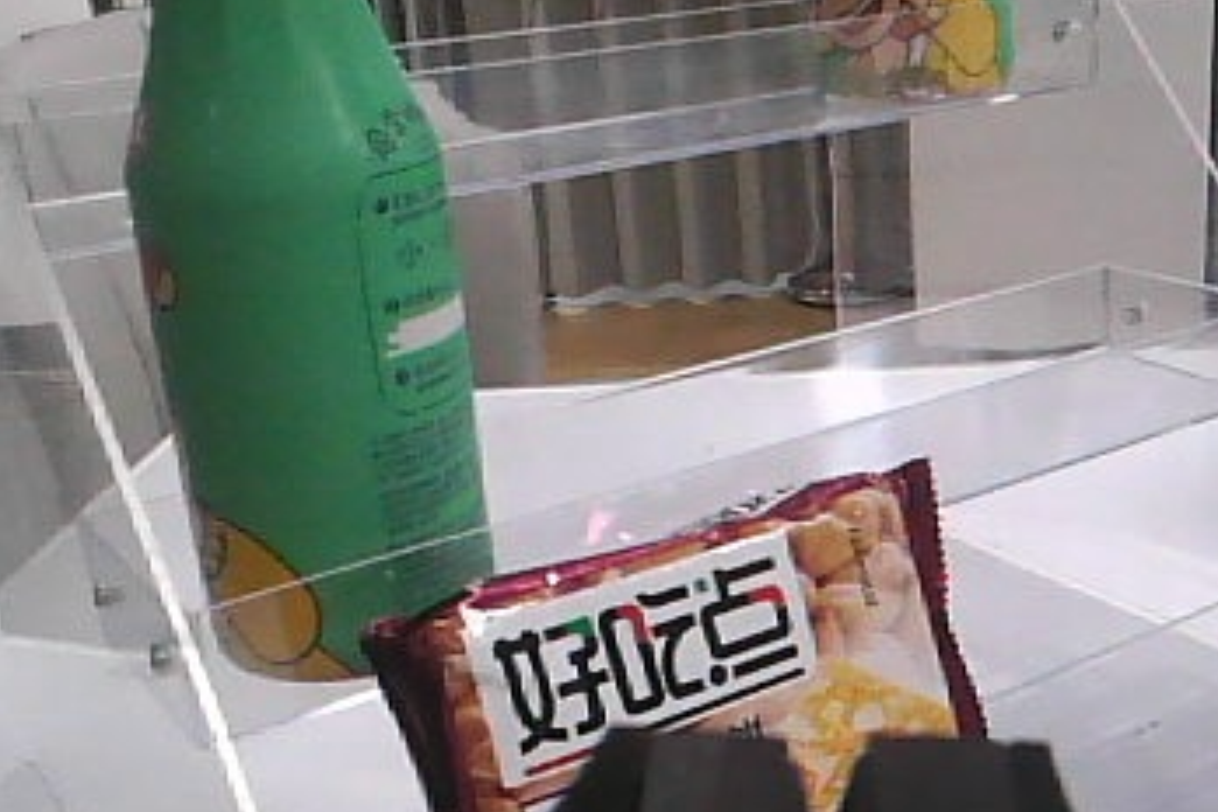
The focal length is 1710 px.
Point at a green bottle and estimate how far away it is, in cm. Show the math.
Location: (285, 169)
Endpoints: (134, 208), (438, 159)
Size in pixels = √((438 - 134)² + (208 - 159)²) = 308 px
Actual size ≈ 6.2 cm
Depth = focal length · actual size / size in pixels = 1710 · 6.2 / 308 = 34.4 cm
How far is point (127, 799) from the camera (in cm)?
54.5
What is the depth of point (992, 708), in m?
0.565
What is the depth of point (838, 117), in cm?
52.2
